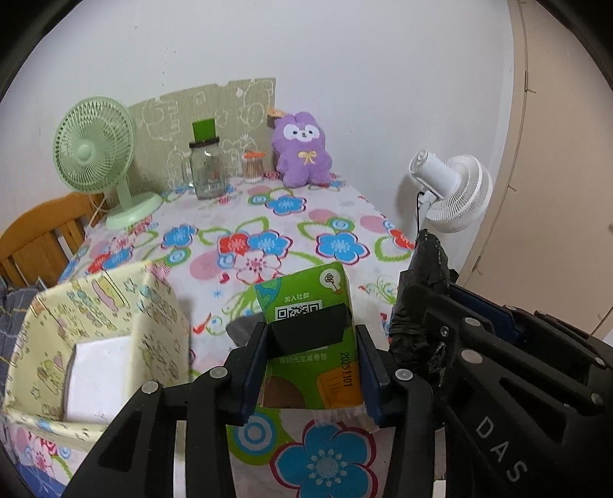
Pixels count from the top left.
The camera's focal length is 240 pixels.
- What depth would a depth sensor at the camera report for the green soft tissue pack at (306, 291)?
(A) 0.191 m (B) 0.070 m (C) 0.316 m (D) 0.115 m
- (D) 0.115 m
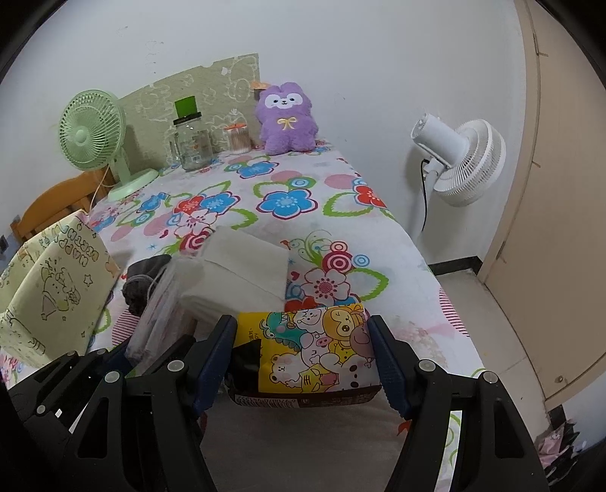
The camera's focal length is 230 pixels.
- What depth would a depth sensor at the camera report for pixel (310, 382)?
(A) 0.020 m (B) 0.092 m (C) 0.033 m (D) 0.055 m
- (B) 0.092 m
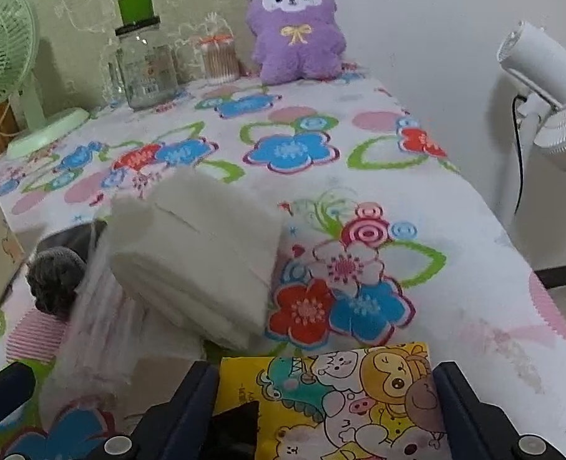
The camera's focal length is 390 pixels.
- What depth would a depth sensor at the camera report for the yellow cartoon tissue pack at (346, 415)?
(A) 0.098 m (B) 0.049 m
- (A) 0.098 m
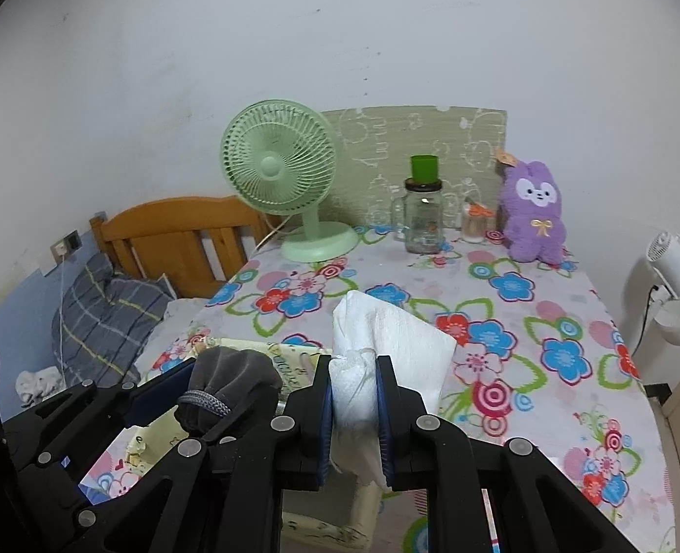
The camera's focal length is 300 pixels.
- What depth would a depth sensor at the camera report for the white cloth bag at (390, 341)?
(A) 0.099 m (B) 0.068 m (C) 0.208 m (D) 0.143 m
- (D) 0.143 m
